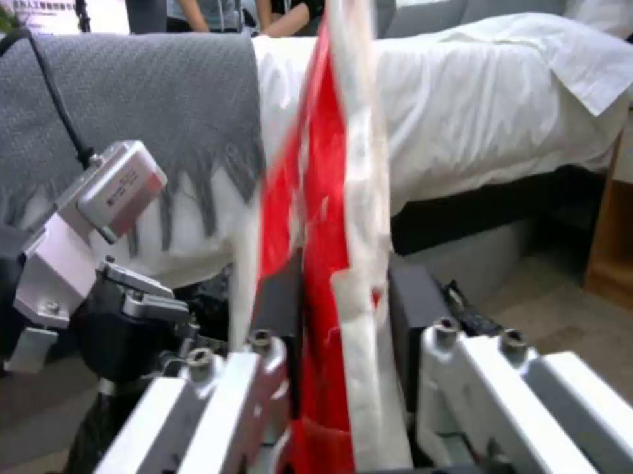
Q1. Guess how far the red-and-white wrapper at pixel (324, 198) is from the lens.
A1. 10.5 cm

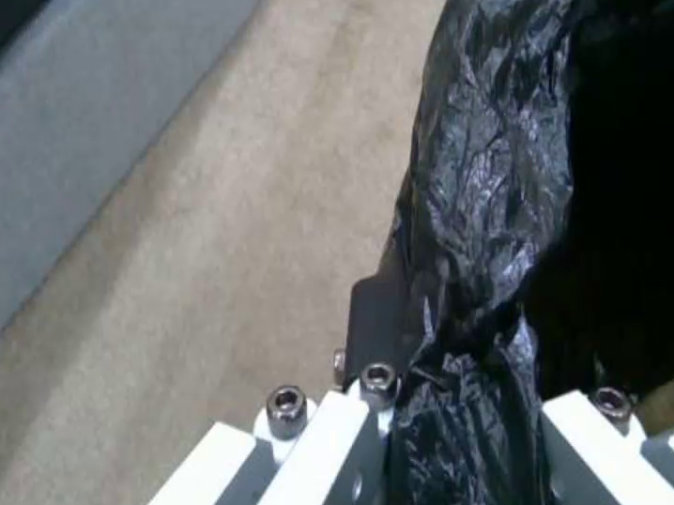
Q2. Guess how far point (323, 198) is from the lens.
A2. 55.9 cm

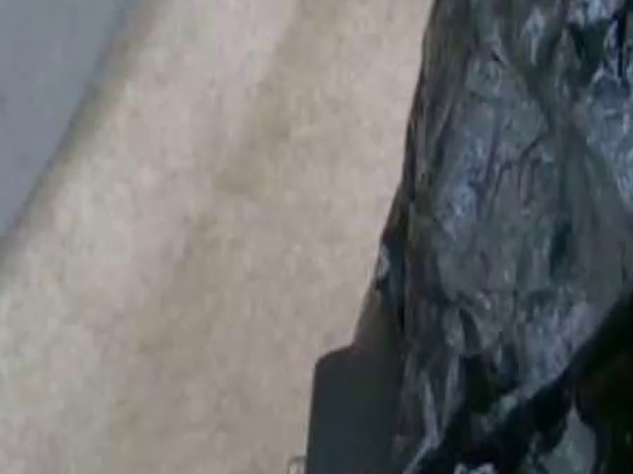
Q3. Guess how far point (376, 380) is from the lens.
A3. 11.6 cm

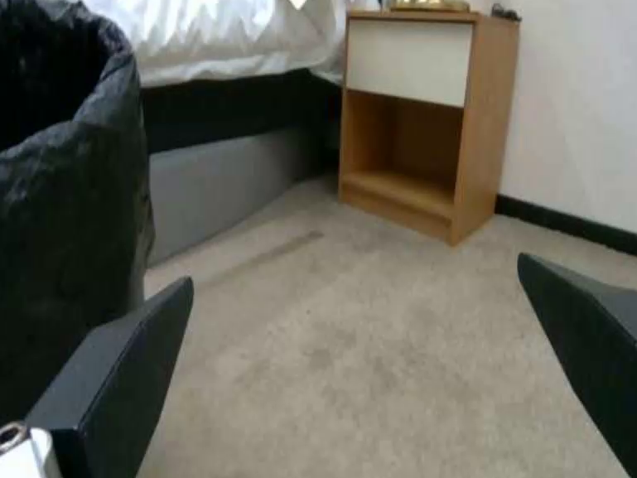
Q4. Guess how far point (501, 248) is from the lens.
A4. 107.6 cm

